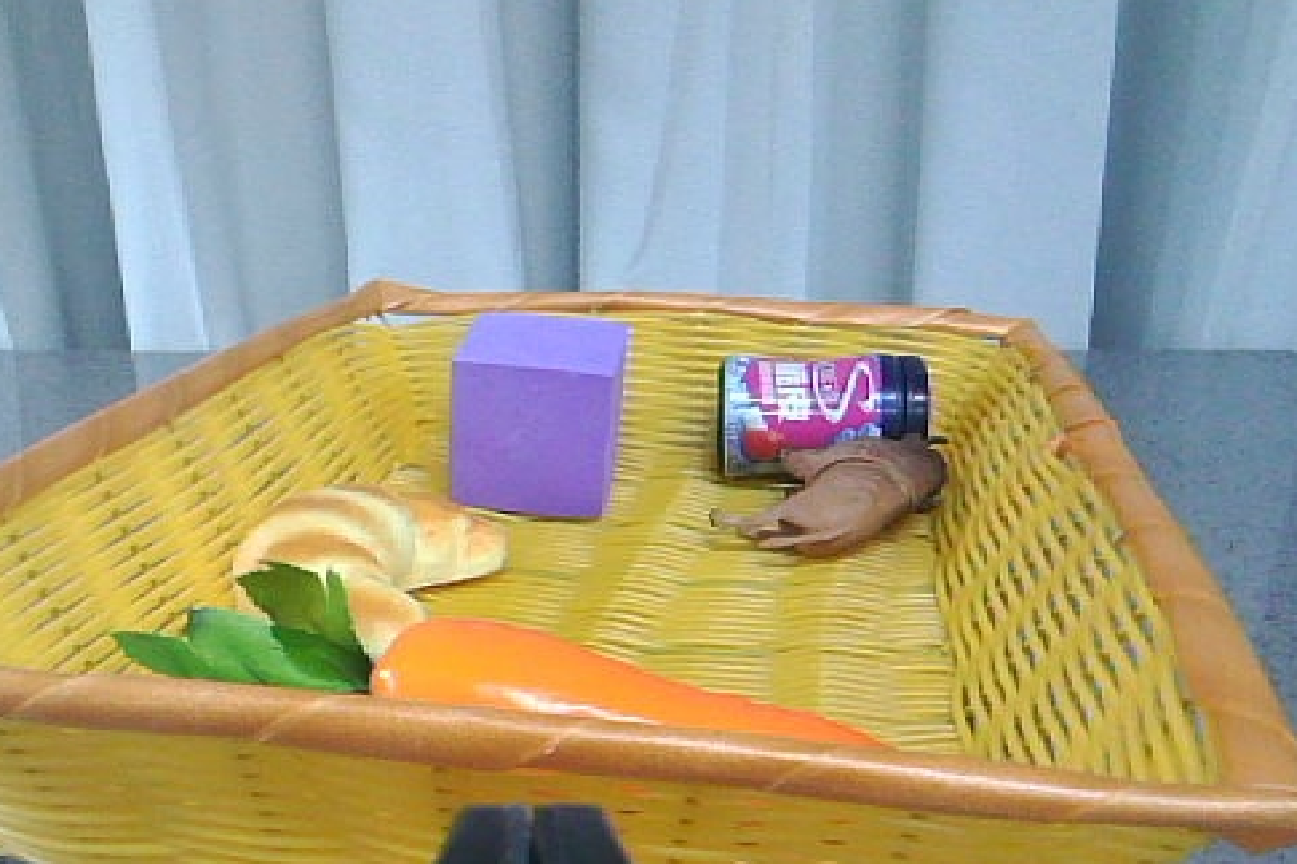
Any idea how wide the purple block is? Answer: Maybe 6.0 centimeters.
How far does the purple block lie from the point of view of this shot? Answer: The camera is 47.8 centimeters from the purple block.
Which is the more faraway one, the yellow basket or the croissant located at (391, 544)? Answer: The croissant lies farther out.
